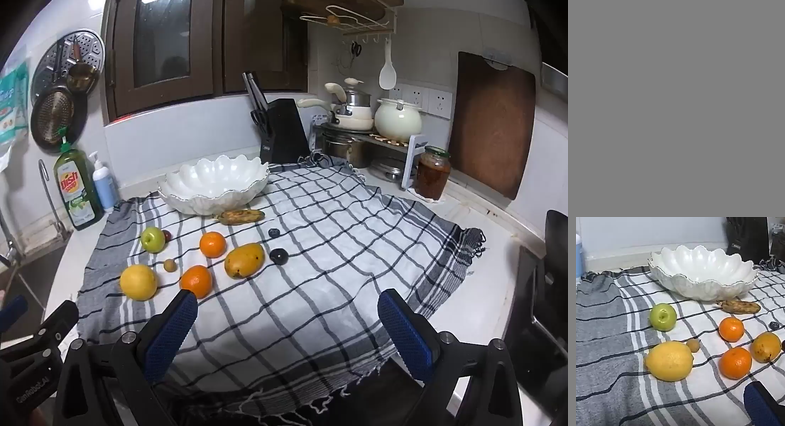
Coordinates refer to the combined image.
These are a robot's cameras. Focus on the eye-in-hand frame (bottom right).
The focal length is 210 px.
Question: Looking at the green apple at (662, 316), how wide is it, in meters? Round it.
Answer: approx. 0.05 m

Question: Between the green apple at (662, 316) and the empty white scalloped bowl at (703, 271), which is further from where the shot was taken?
Answer: the empty white scalloped bowl

